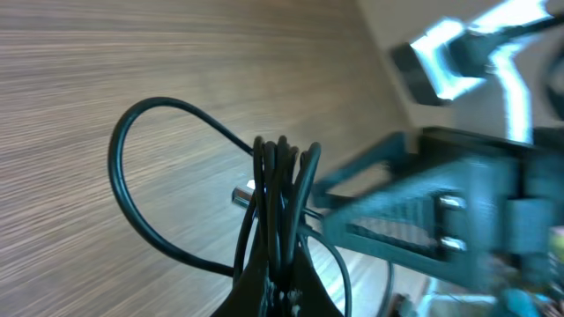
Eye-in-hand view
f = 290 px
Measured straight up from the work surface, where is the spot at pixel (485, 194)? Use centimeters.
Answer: ~24.1 centimeters
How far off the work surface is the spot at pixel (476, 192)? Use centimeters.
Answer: ~23.9 centimeters
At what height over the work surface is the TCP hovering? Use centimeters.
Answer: ~19.6 centimeters
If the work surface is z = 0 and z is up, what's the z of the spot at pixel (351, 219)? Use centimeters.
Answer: ~18.7 centimeters
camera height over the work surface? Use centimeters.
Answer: ~27.2 centimeters
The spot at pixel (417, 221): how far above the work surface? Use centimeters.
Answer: ~21.3 centimeters
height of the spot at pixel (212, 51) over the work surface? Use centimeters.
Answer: ~0.0 centimeters
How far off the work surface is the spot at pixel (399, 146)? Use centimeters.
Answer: ~19.4 centimeters
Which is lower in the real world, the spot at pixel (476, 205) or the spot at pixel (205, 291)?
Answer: the spot at pixel (205, 291)
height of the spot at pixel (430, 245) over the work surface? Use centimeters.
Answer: ~21.3 centimeters
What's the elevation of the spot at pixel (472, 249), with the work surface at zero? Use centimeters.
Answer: ~22.9 centimeters
